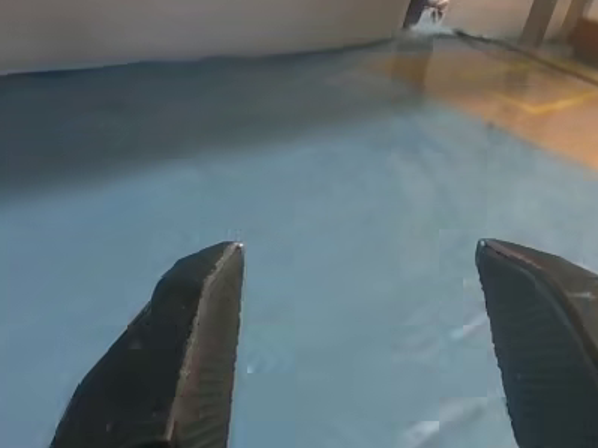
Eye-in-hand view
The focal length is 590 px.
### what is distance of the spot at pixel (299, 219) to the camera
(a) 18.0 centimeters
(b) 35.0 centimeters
b

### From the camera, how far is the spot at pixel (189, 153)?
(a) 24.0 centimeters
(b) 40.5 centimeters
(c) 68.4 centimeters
b

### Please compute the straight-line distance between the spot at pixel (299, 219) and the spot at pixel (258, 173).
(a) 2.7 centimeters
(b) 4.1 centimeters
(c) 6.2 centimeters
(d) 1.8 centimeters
c

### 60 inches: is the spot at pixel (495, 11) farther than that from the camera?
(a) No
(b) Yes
a

